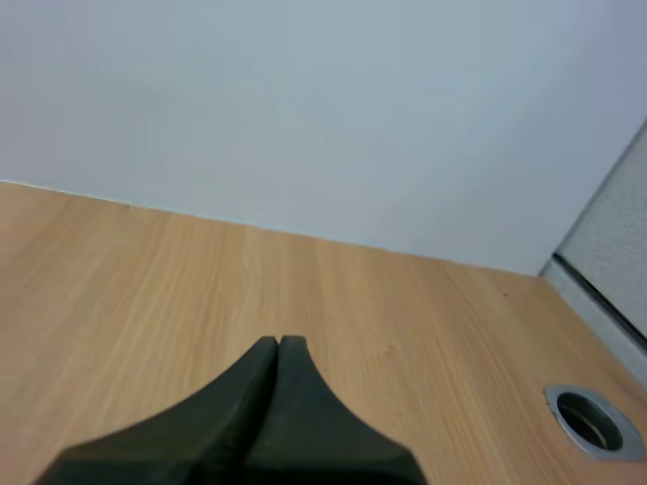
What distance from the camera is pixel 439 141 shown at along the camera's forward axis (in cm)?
41.5

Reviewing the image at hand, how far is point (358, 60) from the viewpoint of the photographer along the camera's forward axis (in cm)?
36.1

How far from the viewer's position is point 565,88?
0.394m

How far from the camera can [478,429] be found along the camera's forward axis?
0.308 m

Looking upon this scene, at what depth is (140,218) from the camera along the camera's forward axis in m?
0.404

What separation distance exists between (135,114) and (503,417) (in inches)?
16.86

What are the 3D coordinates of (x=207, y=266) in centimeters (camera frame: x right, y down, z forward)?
(-11.3, 1.9, 37.5)

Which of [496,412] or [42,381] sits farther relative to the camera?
[496,412]

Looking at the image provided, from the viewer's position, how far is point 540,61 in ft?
1.237

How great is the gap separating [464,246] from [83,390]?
42.8 cm

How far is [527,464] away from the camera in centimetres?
29.4

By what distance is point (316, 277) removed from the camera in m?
0.409

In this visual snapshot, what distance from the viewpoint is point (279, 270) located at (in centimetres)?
40.1

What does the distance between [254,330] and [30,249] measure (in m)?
0.202

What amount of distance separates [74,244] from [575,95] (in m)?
0.510

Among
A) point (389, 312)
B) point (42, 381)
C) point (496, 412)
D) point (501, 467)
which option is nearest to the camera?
point (42, 381)

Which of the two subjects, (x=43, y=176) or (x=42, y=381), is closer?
(x=42, y=381)

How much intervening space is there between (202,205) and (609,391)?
464mm

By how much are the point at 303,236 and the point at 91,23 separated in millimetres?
282

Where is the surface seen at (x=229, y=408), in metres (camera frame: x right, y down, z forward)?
(-0.017, 0.029, 0.069)

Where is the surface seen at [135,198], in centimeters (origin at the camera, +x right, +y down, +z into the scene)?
(-20.4, -5.2, 41.9)

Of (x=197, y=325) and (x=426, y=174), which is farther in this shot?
(x=426, y=174)

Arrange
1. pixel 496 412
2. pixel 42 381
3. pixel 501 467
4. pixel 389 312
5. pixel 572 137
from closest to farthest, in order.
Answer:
pixel 42 381 → pixel 501 467 → pixel 496 412 → pixel 389 312 → pixel 572 137
